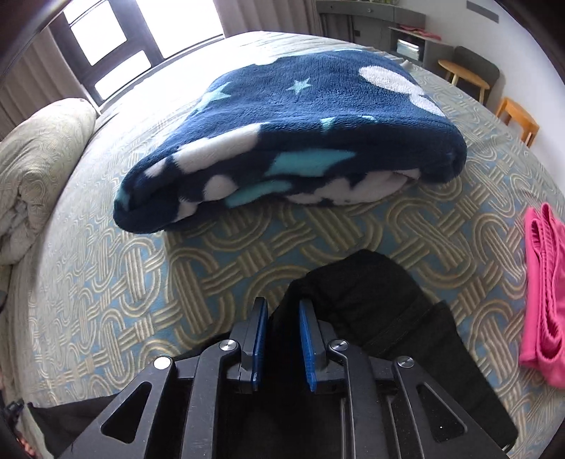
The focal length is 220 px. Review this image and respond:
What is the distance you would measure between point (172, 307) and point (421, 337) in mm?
198

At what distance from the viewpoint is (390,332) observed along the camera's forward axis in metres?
0.129

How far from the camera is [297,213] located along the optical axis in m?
0.176

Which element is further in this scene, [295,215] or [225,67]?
[225,67]

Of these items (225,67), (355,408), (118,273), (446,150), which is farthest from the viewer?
(225,67)

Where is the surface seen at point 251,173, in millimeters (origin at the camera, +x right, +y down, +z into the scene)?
(-19, -47, 129)

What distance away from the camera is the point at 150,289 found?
0.178 meters

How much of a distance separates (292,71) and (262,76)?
33 millimetres

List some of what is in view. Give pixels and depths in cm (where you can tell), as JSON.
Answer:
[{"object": "folded navy star blanket", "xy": [300, 140], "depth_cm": 11.4}, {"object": "pink garment", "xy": [544, 293]}, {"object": "black pants", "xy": [370, 286], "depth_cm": 14.2}, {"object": "patterned bedspread", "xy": [105, 283], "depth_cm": 19.7}]

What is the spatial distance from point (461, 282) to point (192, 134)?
233 mm

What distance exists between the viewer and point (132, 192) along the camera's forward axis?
0.125 metres

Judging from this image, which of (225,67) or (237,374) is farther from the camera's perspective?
(225,67)

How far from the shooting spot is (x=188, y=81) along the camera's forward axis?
416 mm

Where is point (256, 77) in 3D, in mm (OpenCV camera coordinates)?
(-28, -183, 178)

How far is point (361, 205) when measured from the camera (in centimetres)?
16.8

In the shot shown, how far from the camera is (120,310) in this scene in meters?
0.178

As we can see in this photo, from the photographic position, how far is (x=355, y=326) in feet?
0.445

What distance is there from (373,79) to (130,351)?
1.107 feet
